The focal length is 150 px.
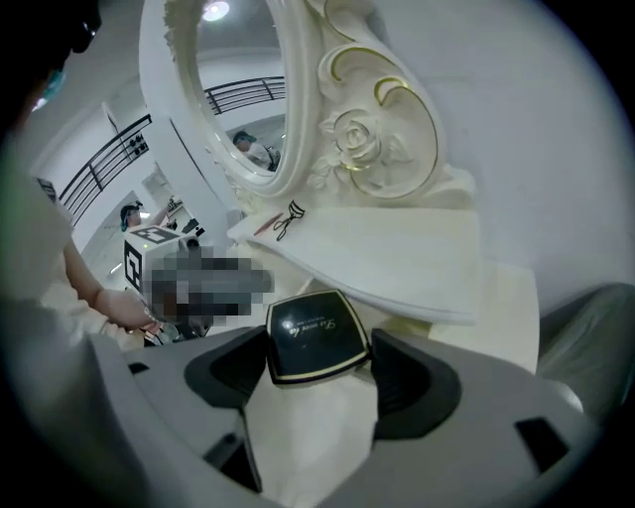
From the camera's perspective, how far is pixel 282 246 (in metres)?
0.240

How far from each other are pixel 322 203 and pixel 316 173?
61mm

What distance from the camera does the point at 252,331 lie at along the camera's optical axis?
9.3 cm

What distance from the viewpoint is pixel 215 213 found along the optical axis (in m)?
1.061

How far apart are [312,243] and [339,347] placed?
0.141 metres

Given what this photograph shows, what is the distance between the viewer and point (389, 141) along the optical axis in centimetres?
12.6

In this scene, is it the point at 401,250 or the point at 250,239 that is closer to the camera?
the point at 401,250

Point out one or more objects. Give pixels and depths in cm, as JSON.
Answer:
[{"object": "black compact", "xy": [316, 335], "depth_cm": 10.3}]

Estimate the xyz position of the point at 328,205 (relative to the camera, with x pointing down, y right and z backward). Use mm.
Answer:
(-92, 16, -270)

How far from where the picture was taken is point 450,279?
0.089m

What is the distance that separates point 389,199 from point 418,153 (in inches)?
2.70

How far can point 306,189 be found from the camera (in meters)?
0.277

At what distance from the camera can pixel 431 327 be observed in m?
0.088

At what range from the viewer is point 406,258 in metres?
0.123

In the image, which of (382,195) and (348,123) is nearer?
(348,123)

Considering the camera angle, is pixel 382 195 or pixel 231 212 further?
pixel 231 212

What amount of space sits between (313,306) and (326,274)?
0.043 meters

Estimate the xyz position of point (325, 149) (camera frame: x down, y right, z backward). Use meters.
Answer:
(-0.153, 0.008, -0.189)
